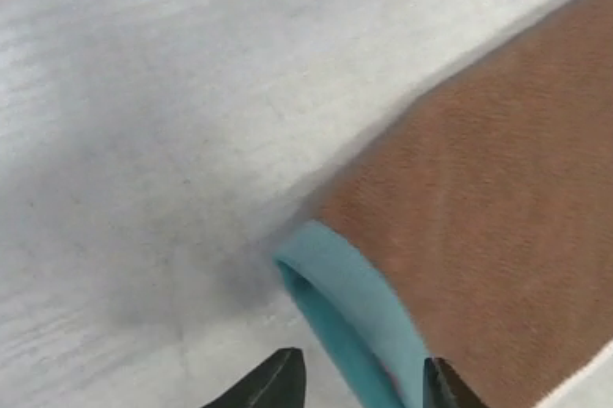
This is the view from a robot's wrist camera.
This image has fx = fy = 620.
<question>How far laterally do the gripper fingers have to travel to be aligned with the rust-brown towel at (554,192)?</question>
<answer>63 millimeters right</answer>
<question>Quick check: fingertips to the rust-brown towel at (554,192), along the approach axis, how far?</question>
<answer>approx. 82 millimeters</answer>
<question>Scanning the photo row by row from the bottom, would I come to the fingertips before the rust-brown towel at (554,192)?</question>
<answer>yes</answer>
